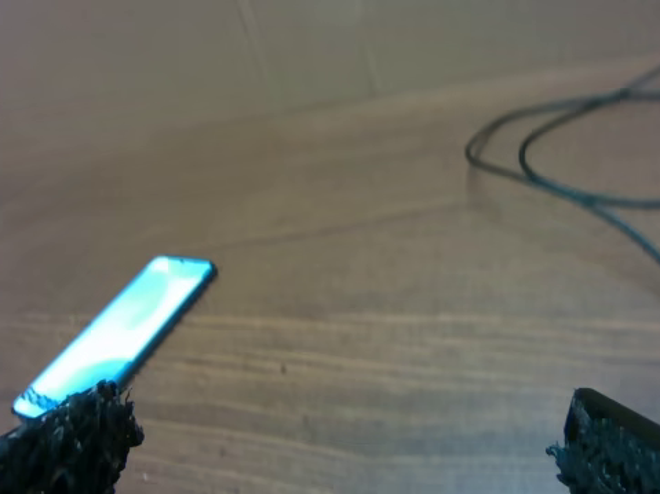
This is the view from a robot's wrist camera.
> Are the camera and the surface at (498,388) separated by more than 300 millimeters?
No
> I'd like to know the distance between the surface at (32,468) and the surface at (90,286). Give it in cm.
40.0 centimeters
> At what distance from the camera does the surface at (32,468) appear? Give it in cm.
6.9 centimeters
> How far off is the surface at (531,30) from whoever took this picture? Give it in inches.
19.2 inches
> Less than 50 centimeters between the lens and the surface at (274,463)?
Yes
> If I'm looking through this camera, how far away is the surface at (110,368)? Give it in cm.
31.7 centimeters
